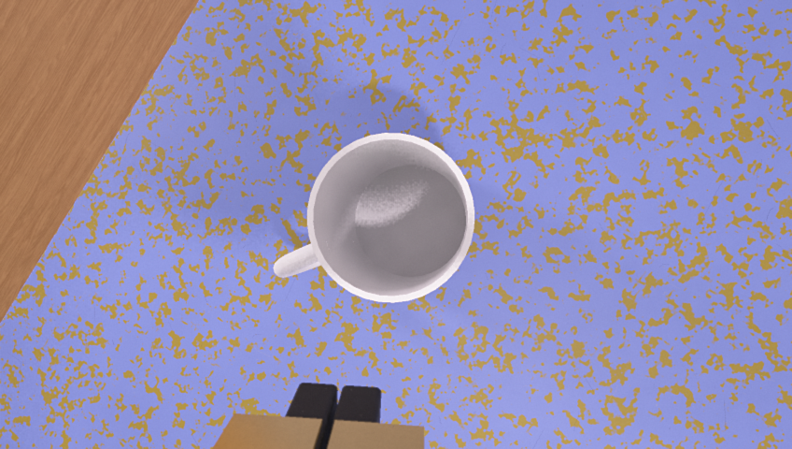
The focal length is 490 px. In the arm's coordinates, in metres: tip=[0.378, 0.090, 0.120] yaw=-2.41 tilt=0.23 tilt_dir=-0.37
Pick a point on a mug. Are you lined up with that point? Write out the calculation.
Mug: at (387, 219)
Going straight down, the gripper lands at: (411, 304)
Error right in the picture ≈ -0.018 m
Error up in the picture ≈ 0.056 m
Picture right, in the arm's axes = (cos(yaw), sin(yaw)) = (cos(-2.41), sin(-2.41)) = (-0.744, -0.668)
Picture up, in the arm's axes = (-sin(yaw), cos(yaw)) = (0.668, -0.744)
Move = error right · picture right + error up · picture up = -0.018 · (-0.744, -0.668) + 0.056 · (0.668, -0.744) = (0.051, -0.030) m
Goal = tip + move = (0.378, 0.090) + (0.051, -0.030) = (0.429, 0.060) m
Distance to move = √(0.051² + (-0.030)²) = 0.059 m
Lined up (within 0.02 m)? 0.059 ≥ 0.02, so no
